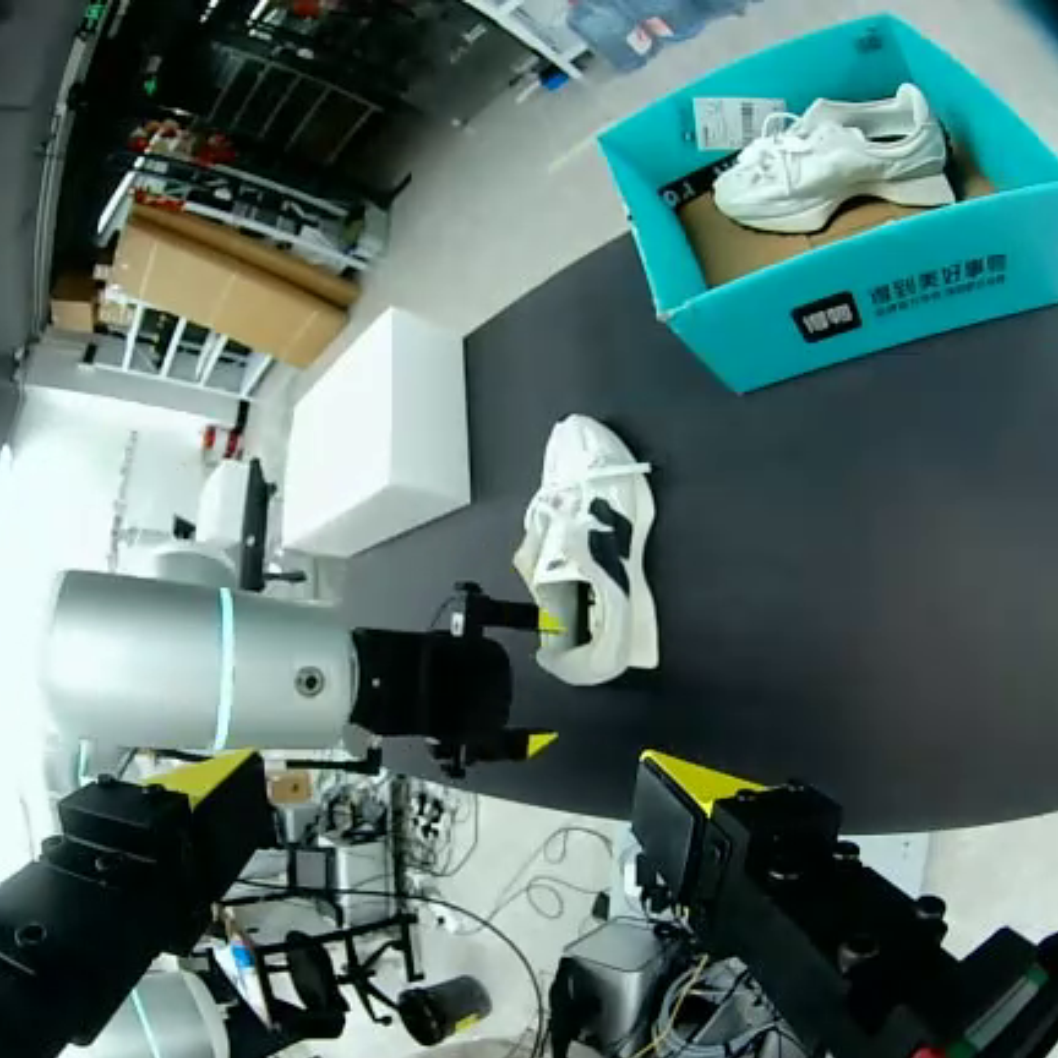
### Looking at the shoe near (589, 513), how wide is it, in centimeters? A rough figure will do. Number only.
13

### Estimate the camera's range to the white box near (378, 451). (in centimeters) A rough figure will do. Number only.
68

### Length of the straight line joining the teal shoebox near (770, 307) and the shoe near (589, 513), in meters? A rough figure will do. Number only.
0.26

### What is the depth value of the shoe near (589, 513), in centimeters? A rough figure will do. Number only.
48

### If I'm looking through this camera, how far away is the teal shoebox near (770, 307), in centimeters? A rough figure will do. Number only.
30

